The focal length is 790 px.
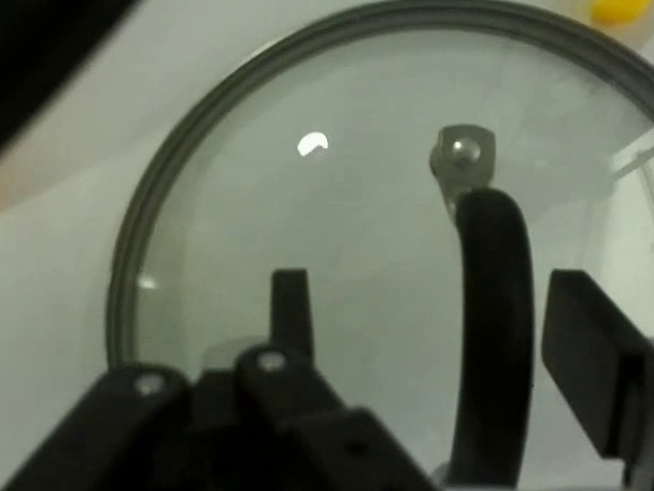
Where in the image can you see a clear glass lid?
[361,164]

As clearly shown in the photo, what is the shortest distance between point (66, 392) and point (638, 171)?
0.533 feet

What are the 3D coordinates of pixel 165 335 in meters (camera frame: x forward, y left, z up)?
(0.208, 0.043, -0.024)

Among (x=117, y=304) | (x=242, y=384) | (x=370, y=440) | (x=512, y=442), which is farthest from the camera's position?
(x=117, y=304)

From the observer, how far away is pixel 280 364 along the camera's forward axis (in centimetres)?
12.4

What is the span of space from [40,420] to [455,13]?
0.506 feet

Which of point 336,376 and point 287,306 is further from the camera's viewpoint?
point 336,376

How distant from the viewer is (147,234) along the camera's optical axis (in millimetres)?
207

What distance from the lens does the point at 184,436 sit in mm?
114

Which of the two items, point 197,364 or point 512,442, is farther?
point 197,364

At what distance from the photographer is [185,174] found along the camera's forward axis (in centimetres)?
20.8

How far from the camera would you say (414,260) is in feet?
0.692

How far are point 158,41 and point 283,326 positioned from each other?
0.105m

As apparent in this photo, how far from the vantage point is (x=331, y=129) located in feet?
0.689

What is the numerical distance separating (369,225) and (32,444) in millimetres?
107

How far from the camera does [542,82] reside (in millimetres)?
212

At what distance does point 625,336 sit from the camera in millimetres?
139

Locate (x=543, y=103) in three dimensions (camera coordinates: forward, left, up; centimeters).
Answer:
(21.2, -5.7, 3.7)
